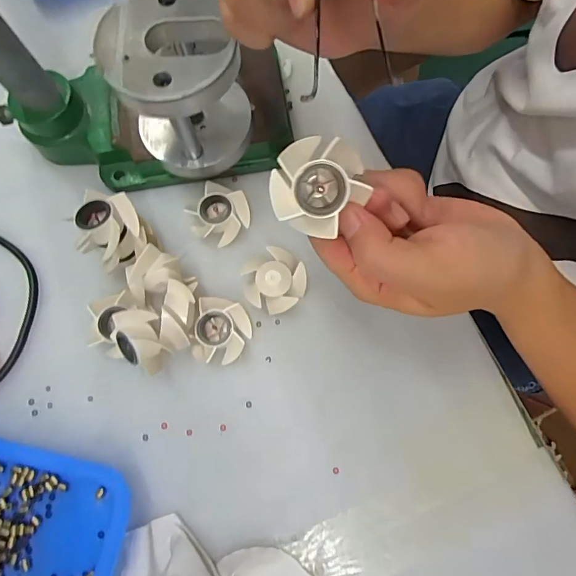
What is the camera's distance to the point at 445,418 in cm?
28.2

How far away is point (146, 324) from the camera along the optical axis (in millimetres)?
257

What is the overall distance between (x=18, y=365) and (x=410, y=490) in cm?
27.3

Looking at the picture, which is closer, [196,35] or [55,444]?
[196,35]

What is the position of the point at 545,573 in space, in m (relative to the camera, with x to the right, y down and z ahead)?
(0.144, 0.159, 0.240)

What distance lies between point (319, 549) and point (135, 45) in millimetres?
307

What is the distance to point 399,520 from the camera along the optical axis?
260 mm

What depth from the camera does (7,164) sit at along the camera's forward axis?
1.083 feet

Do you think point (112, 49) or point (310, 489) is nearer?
point (112, 49)

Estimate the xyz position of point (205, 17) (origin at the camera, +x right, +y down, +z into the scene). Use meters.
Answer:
(-0.045, -0.148, 0.224)

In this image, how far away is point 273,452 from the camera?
27.4cm

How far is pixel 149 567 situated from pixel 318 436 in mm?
126

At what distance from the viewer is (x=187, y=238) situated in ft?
1.018

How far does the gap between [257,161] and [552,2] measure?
0.221m

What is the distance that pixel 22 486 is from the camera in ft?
0.859

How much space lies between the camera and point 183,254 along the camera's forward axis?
30.7 cm

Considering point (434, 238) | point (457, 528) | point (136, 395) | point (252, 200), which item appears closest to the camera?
point (434, 238)

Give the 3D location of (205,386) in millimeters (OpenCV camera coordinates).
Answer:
(-56, 66, 283)

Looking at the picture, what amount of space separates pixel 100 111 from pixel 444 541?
370 mm

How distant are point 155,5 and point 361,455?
29.4 cm

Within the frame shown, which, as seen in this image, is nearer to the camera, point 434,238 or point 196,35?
point 434,238

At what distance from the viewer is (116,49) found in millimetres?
218

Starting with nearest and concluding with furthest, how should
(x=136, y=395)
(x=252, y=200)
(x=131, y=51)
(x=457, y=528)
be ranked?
(x=131, y=51)
(x=457, y=528)
(x=136, y=395)
(x=252, y=200)
